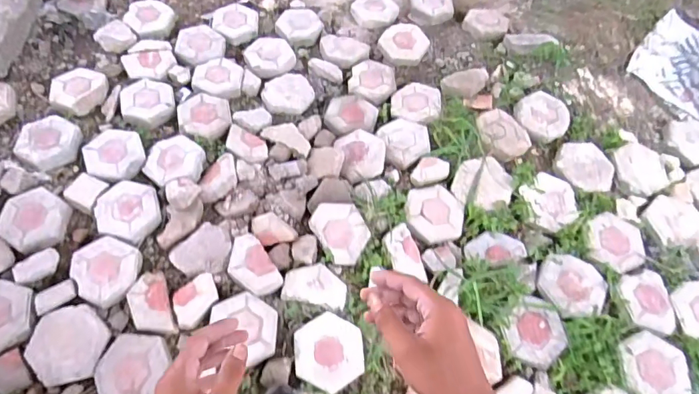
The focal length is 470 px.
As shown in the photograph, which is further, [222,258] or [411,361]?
[222,258]

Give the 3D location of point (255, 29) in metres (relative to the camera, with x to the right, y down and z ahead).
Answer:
(-0.427, -0.756, 2.057)

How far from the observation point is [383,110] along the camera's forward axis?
190.5 centimetres

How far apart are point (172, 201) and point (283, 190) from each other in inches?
14.75

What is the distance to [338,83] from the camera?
197.5cm

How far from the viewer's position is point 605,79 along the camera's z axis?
2046 millimetres

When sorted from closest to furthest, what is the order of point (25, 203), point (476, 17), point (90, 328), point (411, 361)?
point (411, 361)
point (90, 328)
point (25, 203)
point (476, 17)

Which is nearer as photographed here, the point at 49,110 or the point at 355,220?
the point at 355,220

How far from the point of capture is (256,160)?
1.706 metres

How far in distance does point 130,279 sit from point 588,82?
75.89 inches

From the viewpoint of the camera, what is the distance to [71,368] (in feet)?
4.289

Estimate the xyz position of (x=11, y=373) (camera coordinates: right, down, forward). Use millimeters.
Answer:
(-957, 498, 1296)

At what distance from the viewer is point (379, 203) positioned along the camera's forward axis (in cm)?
157.3

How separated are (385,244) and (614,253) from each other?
77.7 cm

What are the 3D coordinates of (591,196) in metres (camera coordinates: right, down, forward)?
(0.849, -0.007, 1.733)

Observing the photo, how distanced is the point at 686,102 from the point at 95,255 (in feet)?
7.604

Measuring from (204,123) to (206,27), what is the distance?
54.4cm

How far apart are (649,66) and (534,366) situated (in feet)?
4.674

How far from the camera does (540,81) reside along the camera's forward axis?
6.231 ft

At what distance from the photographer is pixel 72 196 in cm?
155.5

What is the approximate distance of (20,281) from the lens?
54.76 inches

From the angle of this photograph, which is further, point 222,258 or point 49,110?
point 49,110

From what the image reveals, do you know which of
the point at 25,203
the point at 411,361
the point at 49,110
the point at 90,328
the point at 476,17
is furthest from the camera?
the point at 476,17
